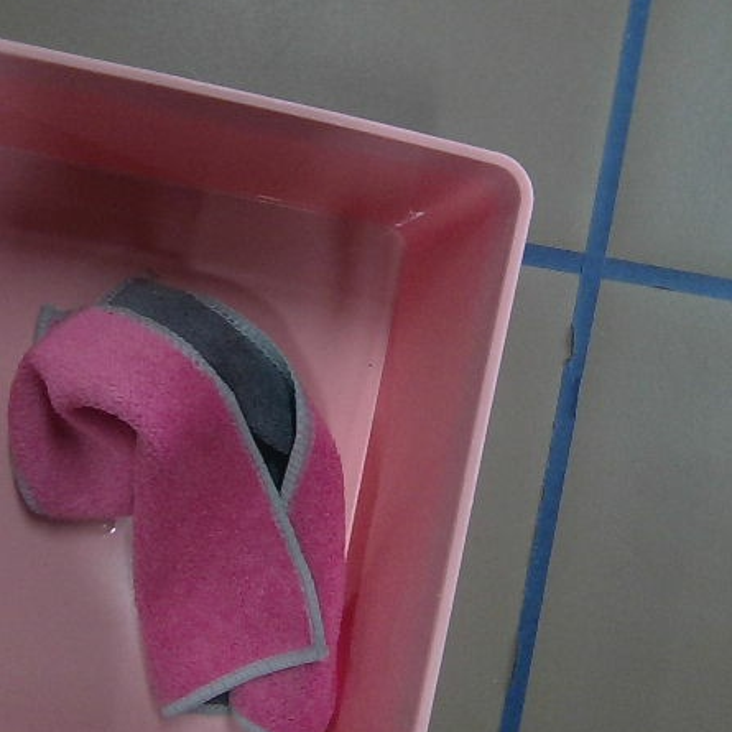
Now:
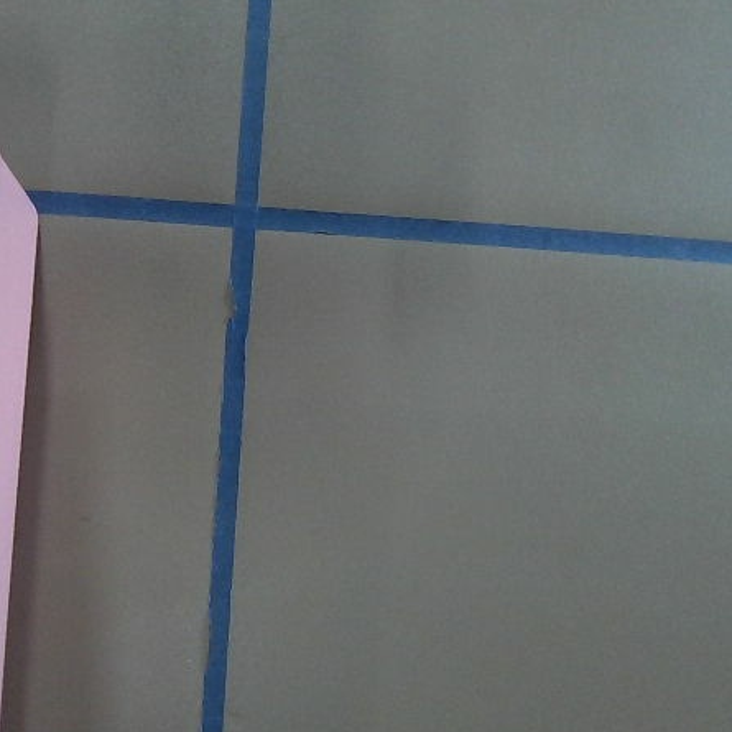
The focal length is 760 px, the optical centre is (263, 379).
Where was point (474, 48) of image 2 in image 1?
out of view
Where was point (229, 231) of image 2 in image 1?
[577, 277]
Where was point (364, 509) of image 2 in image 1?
[669, 549]
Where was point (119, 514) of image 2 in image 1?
hidden
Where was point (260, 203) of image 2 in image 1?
[608, 253]
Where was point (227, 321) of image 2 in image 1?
[568, 363]
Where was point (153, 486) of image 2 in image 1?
[484, 513]
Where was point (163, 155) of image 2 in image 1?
hidden
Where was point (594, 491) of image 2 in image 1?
out of view
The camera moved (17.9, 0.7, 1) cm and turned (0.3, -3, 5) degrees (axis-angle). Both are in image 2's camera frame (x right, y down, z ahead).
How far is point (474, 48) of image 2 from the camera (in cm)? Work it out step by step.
In image 1: out of view, so can't triangulate
Estimated depth ≈ 34.5 cm
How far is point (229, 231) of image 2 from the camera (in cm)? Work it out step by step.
In image 1: (577, 277)
Lens distortion: small
Without the rotation = (577, 277) rotated by (-0.3, 3, -5) degrees = (614, 249)
Disparity in x = 614 − 229 = 385 px
Pixels from centre = 614 − 263 = 351 px
Depth = (focal length × move right − pixels from centre × move ahead) / disparity = (760 × 17.9 − 351 × 1) / 385 = (13604 − 351) / 385 = 13253 / 385 = 34.4 cm
